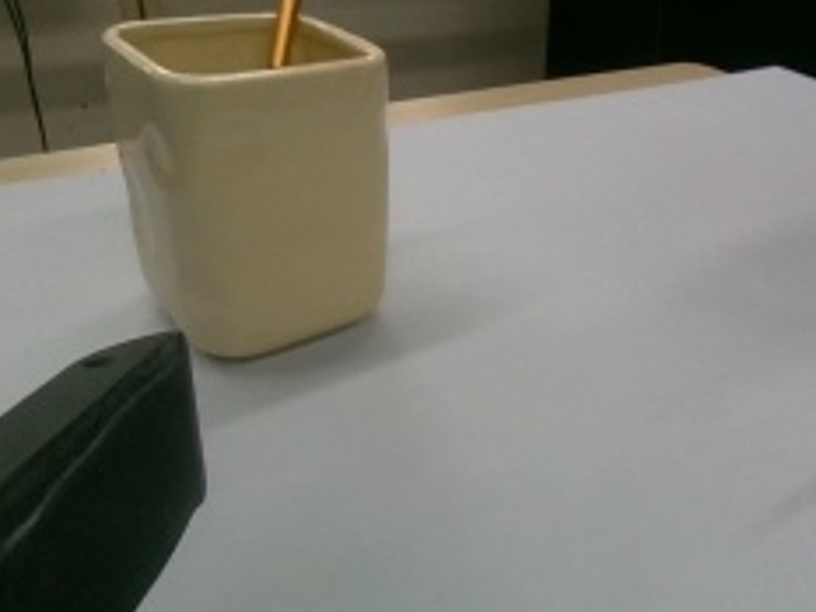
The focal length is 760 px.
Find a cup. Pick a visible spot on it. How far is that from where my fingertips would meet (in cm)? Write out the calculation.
Where the fingertips would meet: at (549, 357), depth: about 11.4 cm
Cup: at (250, 141), depth: about 24.3 cm
Ahead = object depth - fingertip depth = 24.3 - 11.4 = 12.9 cm
Right of the fingertips: about -8.5 cm
Down from the fingertips: about -6.1 cm
Total distance = sqrt(ahead^2 + right^2 + down^2) = sqrt(12.9^2 + (-8.5)^2 + (-6.1)^2) = 16.6 cm
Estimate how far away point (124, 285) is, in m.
0.332
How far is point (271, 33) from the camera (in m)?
0.309
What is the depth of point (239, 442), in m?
0.256
